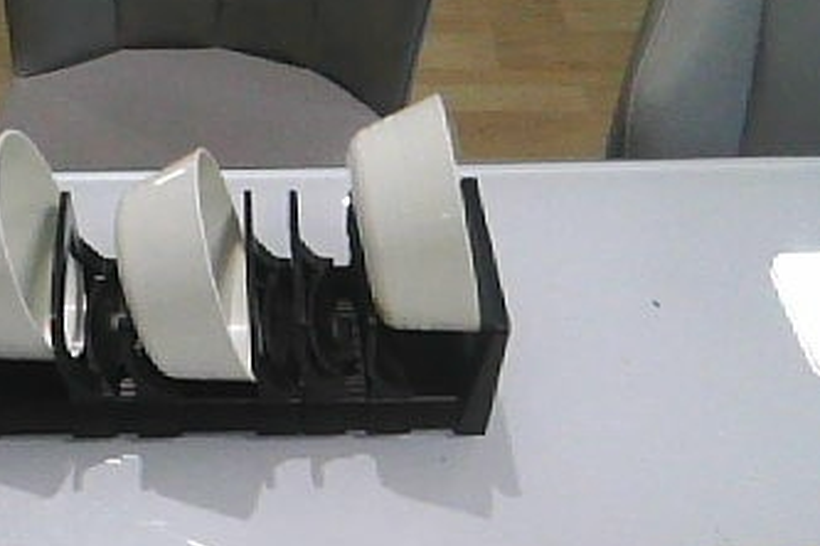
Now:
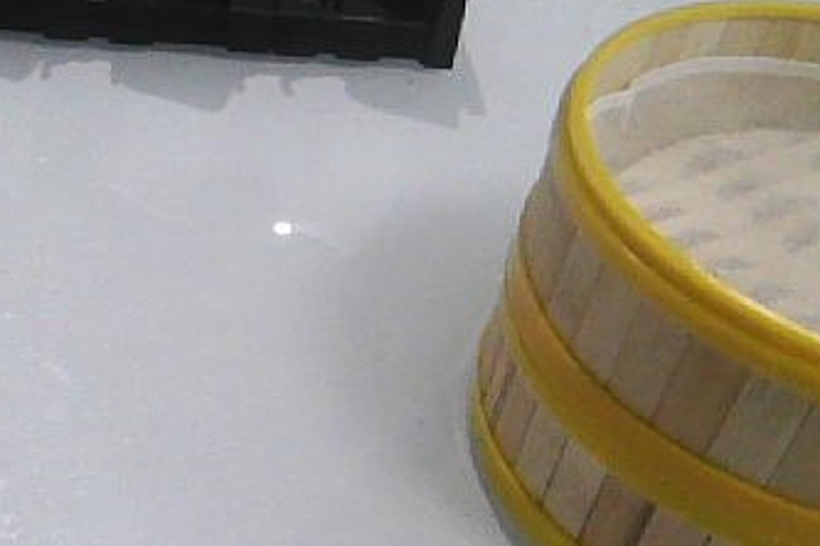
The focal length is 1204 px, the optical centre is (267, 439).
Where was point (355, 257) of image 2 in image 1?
out of view
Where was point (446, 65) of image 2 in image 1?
[480, 430]
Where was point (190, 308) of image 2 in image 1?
out of view
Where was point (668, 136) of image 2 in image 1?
out of view
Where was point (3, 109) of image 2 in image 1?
[35, 540]
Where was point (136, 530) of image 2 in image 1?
out of view
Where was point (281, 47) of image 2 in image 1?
[310, 425]
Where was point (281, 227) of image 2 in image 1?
out of view
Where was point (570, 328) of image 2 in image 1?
out of view
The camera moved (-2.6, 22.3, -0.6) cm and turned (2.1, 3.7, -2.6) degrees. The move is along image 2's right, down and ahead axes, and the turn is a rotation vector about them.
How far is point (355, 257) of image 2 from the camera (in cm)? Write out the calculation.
In image 1: out of view, so can't triangulate
Estimated depth: about 53.0 cm
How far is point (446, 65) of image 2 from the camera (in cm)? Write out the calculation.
In image 1: (480, 430)
Lens distortion: small
Without the rotation = (480, 430) rotated by (-2.1, -3.7, 2.6) degrees = (400, 482)
Parallax in y = 482 - 65 = 417 px
Pixels from centre = 482 - 439 = 43 px
Depth = (focal length * move down - pixels from centre * move ahead) / parallax = (1204 * 22.3 - 43 * (-0.6)) / 417 = (26849.2 - (-25.8)) / 417 = 26875 / 417 = 64.4 cm
